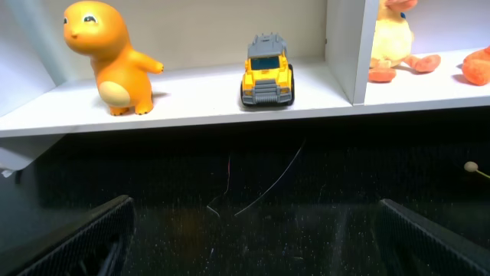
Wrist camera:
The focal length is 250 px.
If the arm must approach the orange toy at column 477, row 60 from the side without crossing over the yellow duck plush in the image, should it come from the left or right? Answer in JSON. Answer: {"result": "right"}
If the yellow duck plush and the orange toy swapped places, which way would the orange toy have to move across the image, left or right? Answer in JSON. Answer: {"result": "left"}
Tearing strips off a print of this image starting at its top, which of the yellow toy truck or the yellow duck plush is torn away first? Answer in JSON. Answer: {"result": "the yellow duck plush"}
